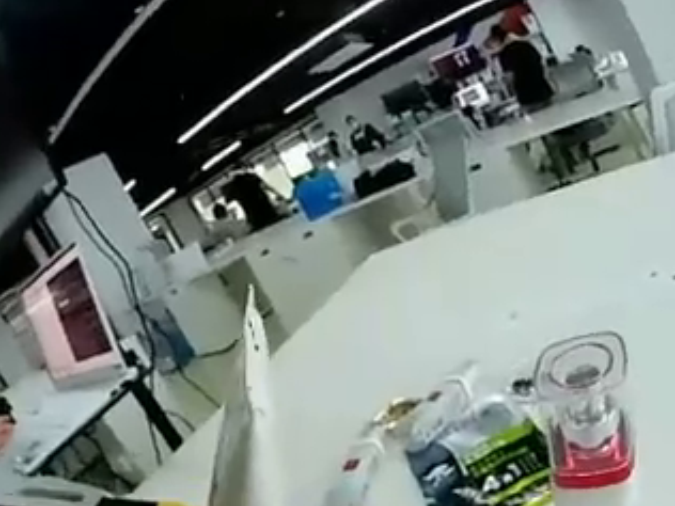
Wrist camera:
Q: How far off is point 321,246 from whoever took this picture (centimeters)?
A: I'd say 289.9 cm.
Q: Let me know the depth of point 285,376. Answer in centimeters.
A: Roughly 73.5 cm from the viewpoint.
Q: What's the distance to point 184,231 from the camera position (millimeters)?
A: 5377 mm from the camera.
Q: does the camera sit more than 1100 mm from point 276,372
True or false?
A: False
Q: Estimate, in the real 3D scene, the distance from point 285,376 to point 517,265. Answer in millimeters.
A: It comes to 437 mm.
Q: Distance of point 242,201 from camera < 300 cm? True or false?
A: False
